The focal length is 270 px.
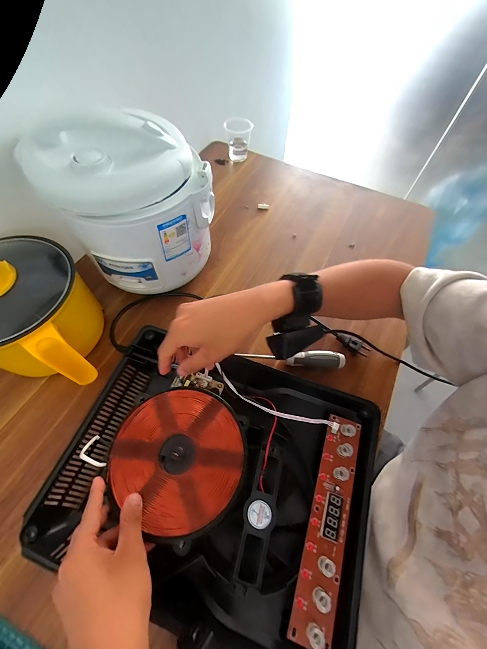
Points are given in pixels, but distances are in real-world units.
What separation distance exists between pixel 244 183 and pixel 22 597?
2.628ft

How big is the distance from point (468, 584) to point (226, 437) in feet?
0.78

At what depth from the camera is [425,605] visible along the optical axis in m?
0.22

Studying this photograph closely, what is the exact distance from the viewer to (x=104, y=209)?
0.32 metres

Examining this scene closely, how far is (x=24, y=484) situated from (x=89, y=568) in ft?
0.68

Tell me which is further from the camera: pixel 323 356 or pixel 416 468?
pixel 323 356

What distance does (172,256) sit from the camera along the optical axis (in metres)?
0.40

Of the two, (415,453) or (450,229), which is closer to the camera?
(415,453)

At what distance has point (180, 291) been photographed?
47.5 cm

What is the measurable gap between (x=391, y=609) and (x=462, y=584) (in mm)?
85

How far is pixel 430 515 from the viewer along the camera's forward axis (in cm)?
26.5

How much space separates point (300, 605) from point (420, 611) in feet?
0.34

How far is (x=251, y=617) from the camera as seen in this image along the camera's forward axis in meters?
0.27

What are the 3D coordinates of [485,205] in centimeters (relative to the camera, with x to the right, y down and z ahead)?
(98.7, -48.6, 108.3)

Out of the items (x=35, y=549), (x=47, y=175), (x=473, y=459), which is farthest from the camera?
(x=47, y=175)

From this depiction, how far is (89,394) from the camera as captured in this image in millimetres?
399

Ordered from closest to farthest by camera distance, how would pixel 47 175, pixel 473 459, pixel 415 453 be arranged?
pixel 473 459 → pixel 47 175 → pixel 415 453

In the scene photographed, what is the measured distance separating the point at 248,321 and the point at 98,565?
0.786ft

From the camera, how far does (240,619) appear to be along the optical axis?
0.27 m

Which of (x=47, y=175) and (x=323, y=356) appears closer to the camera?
(x=47, y=175)

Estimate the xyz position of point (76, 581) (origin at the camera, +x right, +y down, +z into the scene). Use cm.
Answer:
(-13.1, 20.1, 20.8)

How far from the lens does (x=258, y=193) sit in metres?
0.65

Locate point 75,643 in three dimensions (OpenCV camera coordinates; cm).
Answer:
(-12.4, 23.5, 19.5)
